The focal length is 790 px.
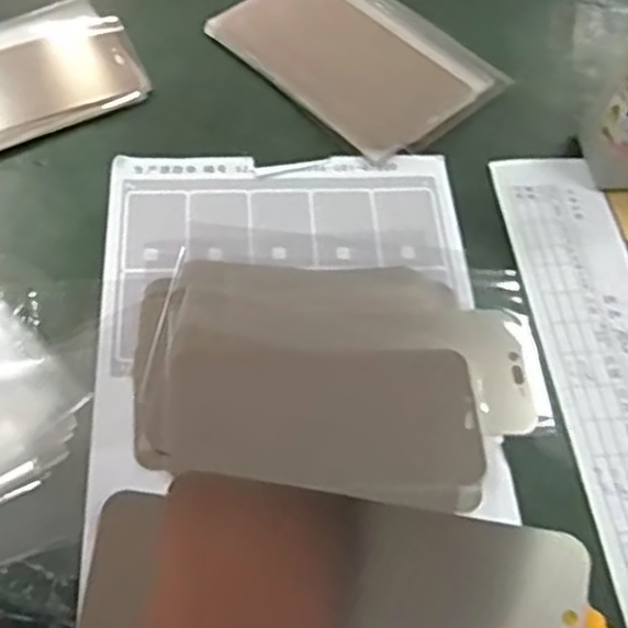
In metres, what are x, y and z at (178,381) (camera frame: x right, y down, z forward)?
(-0.073, 0.036, 0.416)

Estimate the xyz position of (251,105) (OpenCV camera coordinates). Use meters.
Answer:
(-0.043, -0.139, 0.521)

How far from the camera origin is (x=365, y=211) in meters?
0.49

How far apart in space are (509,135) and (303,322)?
7.62 inches

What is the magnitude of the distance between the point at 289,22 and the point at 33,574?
40.3 centimetres

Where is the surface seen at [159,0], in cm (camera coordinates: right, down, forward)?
(-11.2, -22.7, 55.4)

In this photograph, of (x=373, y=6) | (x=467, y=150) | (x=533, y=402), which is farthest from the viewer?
(x=373, y=6)

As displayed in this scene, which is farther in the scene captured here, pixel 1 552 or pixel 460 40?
pixel 460 40

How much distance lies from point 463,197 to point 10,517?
1.047 feet

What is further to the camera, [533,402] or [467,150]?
[467,150]

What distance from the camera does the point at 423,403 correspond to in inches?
16.95

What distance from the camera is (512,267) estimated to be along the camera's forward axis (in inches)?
18.74

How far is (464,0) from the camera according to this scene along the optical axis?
58.9cm

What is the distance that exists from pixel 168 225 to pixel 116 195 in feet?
0.13

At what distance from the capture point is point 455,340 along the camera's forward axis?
0.45 metres

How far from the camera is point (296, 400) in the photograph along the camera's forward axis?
0.42m

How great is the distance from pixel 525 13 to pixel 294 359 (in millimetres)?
322

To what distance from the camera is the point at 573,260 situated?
0.48 m

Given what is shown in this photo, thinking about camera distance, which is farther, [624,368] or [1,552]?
[624,368]

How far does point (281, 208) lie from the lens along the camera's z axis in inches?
18.99

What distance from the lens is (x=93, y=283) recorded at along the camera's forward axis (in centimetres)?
44.4

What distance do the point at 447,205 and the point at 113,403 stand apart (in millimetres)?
234

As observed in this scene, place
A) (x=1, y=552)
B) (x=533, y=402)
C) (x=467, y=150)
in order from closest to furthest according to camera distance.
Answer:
(x=1, y=552) → (x=533, y=402) → (x=467, y=150)
